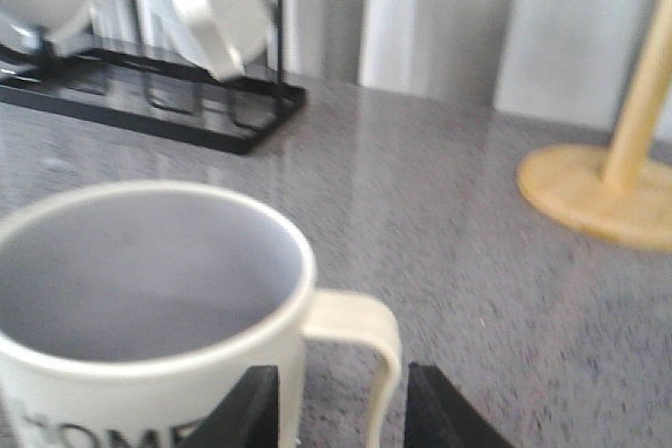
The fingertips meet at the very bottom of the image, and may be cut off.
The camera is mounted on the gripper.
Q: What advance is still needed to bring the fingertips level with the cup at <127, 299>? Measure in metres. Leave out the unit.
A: 0.066
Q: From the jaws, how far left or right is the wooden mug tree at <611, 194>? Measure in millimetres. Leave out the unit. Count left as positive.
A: -180
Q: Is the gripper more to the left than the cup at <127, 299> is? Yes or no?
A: No.
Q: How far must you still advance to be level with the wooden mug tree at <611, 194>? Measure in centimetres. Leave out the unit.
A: 29.3
